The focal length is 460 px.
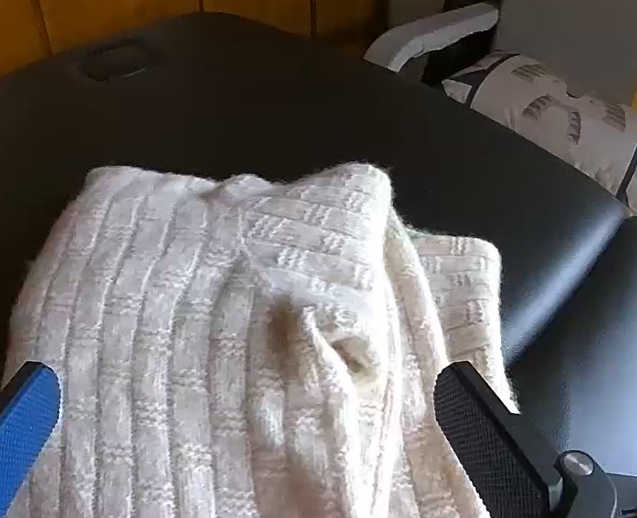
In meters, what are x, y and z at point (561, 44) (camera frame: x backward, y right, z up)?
(-0.786, 0.535, 0.433)

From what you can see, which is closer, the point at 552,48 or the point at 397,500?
the point at 397,500

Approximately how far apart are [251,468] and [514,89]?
0.739 m

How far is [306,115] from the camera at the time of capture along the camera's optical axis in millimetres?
488

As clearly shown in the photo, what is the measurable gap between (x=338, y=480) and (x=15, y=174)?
473 mm

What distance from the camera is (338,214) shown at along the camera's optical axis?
0.278 metres

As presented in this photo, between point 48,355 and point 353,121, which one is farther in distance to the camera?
point 353,121

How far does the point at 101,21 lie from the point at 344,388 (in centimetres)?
92.2

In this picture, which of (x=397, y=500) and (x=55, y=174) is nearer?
(x=397, y=500)

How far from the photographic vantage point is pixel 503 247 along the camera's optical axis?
1.131 ft

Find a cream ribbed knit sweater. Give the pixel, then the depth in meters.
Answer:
(243, 332), 0.233 meters

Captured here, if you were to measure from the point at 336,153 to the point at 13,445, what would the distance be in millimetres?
395

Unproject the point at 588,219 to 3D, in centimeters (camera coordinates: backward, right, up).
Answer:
(-36.7, 25.2, 3.2)

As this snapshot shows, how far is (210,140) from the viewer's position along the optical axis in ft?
1.500

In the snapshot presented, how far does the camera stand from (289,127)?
0.472m

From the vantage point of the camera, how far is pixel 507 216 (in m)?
0.372

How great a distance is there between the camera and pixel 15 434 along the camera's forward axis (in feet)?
0.249

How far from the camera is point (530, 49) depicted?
843mm
